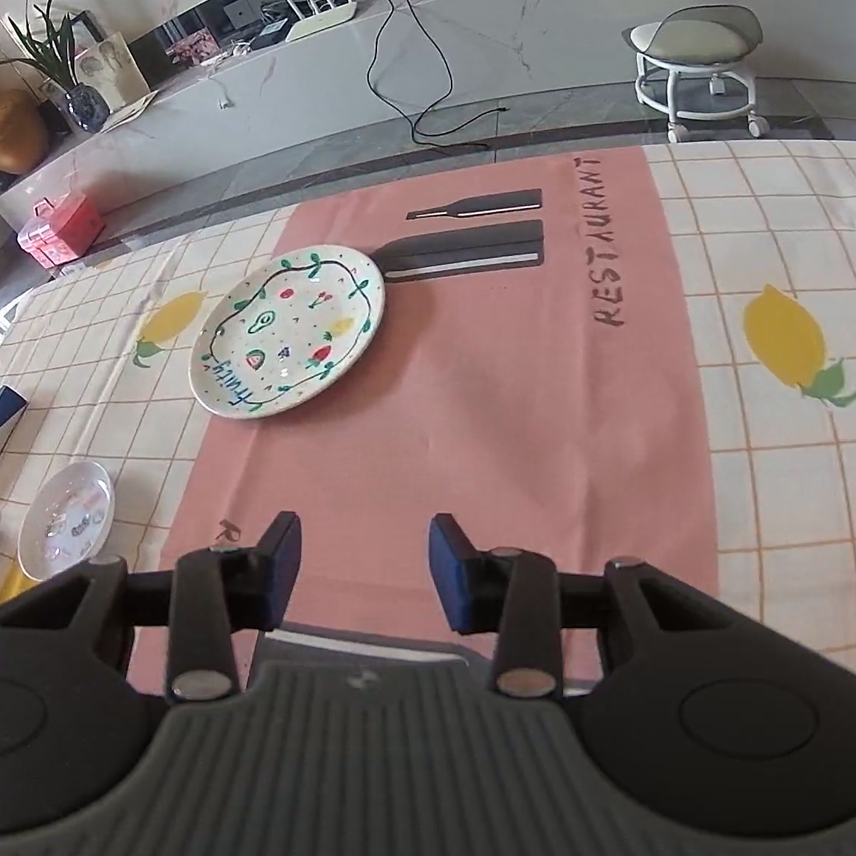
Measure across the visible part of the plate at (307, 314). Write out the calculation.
Actual size ≈ 14.0 cm
Edges: (201, 402), (372, 262)
Apparent size = √((372 − 201)² + (402 − 262)²) = 221 px
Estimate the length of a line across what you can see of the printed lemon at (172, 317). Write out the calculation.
Actual size ≈ 7.5 cm
Edges: (133, 355), (200, 291)
Apparent size = √((200 − 133)² + (355 − 291)²) = 93 px
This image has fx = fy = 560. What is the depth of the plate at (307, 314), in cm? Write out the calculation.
Distance = focal length × actual size ÷ apparent size = 560 × 14.0 ÷ 221 = 35.5 cm
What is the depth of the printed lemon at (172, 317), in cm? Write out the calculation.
Distance = focal length × actual size ÷ apparent size = 560 × 7.5 ÷ 93 = 45.2 cm
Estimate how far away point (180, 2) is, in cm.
128.3
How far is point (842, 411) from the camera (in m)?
0.186
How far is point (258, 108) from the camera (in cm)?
133.6
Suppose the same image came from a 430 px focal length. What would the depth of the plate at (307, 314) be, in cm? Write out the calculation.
Distance = focal length × actual size ÷ apparent size = 430 × 14.0 ÷ 221 = 27.2 cm
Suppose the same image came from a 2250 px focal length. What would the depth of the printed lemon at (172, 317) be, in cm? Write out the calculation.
Distance = focal length × actual size ÷ apparent size = 2250 × 7.5 ÷ 93 = 181.5 cm
